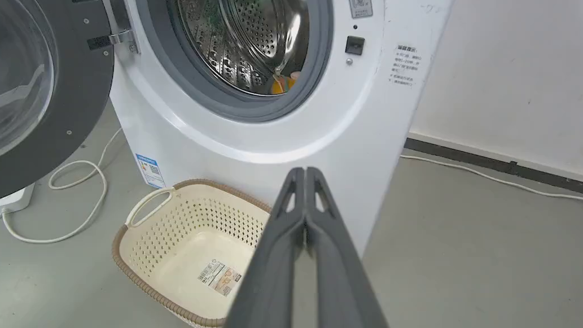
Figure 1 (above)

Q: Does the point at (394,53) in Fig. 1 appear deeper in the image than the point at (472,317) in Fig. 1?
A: nope
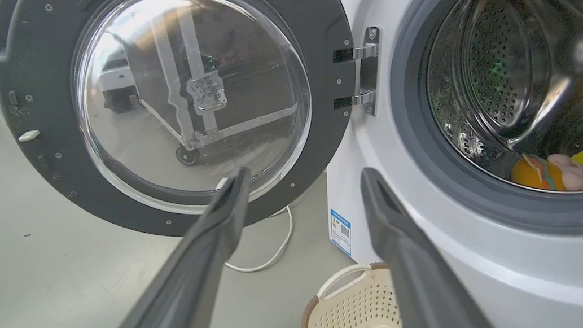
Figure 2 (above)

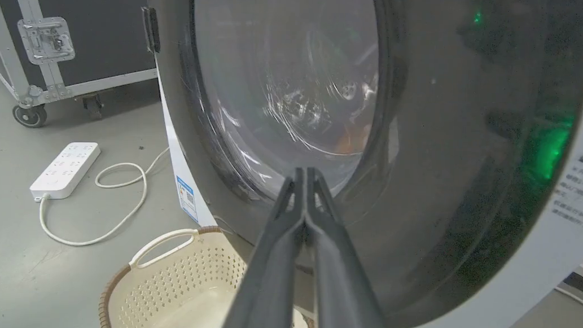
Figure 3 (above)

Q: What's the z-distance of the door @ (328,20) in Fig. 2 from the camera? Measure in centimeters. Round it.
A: About 37 centimeters from the camera.
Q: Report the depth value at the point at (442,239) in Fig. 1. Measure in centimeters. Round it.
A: Looks like 70 centimeters.
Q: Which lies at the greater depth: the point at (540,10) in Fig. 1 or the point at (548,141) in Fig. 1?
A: I'd go with the point at (548,141) in Fig. 1.
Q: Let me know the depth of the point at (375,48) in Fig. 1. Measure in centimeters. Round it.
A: 35 centimeters from the camera.
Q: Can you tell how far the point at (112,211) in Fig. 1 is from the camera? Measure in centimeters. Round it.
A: It's roughly 74 centimeters from the lens.
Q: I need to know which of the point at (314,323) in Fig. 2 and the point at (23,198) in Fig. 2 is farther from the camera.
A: The point at (23,198) in Fig. 2, it's more distant.
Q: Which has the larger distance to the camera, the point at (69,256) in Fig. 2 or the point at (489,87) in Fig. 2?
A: It would be the point at (69,256) in Fig. 2.
